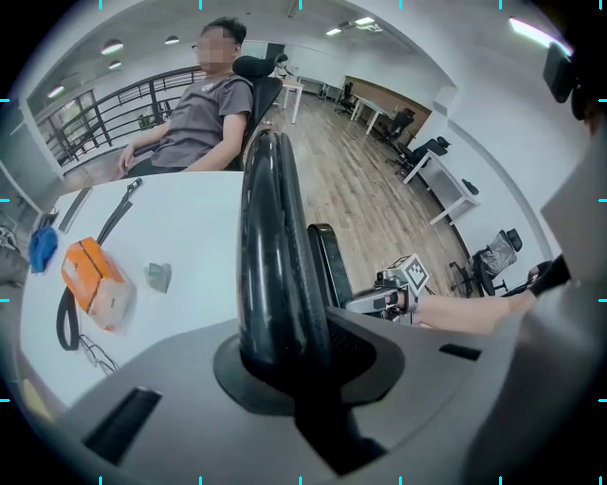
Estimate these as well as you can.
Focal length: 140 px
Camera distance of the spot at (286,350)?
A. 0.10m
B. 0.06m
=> B.
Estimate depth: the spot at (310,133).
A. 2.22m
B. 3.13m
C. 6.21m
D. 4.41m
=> A.
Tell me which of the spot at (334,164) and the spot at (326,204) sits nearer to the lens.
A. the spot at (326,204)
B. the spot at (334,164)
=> A.
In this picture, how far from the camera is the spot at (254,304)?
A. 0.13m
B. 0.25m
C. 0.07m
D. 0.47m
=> C.
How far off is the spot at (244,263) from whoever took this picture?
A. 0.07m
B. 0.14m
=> A.
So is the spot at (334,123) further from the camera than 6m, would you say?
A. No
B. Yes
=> A.
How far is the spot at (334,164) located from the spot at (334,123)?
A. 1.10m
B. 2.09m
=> B.
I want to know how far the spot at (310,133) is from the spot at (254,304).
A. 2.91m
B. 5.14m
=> A.
